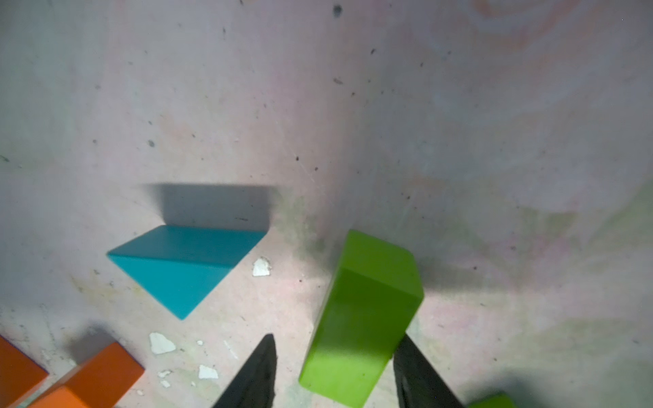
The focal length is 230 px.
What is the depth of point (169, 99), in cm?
9.9
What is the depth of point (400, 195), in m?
0.096
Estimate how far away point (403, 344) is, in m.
0.084
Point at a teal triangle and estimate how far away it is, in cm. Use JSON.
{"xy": [178, 261], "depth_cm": 8.9}
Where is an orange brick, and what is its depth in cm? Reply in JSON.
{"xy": [96, 384], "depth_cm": 14.3}
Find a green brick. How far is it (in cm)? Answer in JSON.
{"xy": [375, 296], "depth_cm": 7.9}
